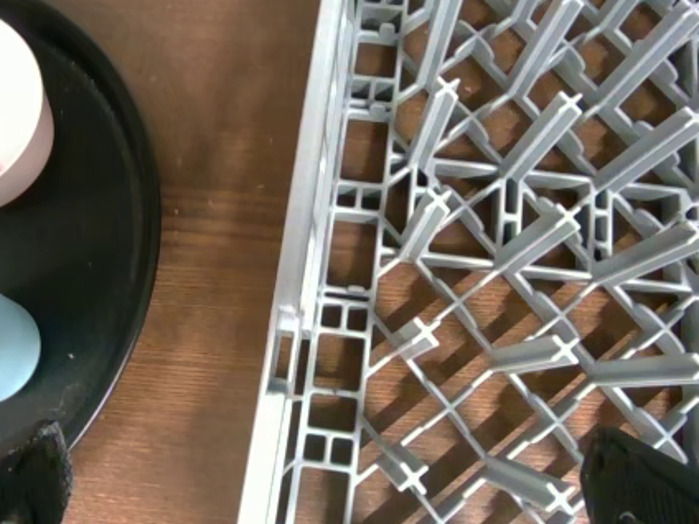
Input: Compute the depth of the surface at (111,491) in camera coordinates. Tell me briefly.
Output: Roughly 27.5 centimetres from the viewpoint.
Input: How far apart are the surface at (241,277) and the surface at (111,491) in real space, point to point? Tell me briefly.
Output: Looks like 13.3 centimetres.
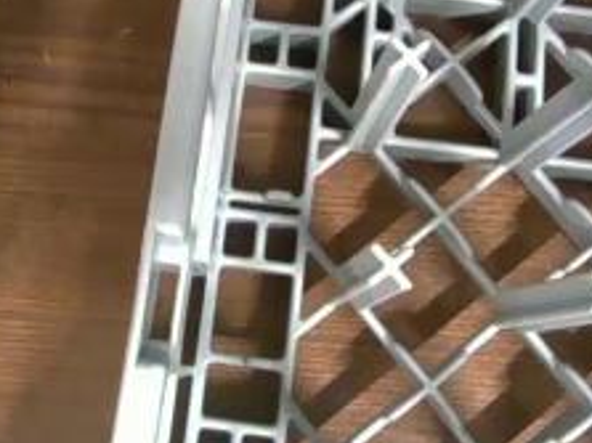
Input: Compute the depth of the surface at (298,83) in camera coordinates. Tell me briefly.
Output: Roughly 30.4 centimetres from the viewpoint.
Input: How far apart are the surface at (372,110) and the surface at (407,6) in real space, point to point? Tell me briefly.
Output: Looks like 7.7 centimetres.
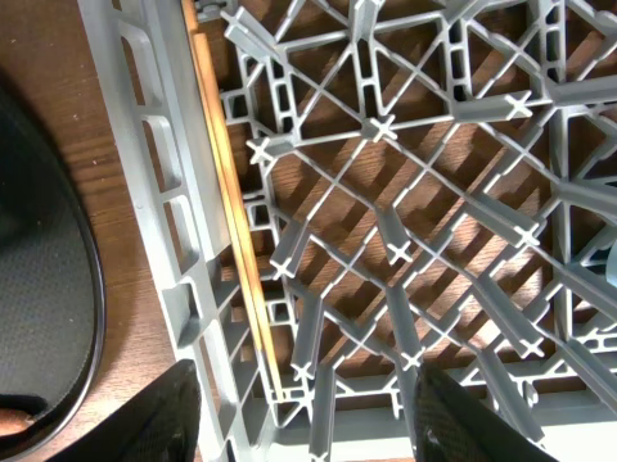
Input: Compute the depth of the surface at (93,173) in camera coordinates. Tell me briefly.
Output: Roughly 28.7 centimetres from the viewpoint.
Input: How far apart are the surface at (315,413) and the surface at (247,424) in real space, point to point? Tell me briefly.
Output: Looks like 5.5 centimetres.
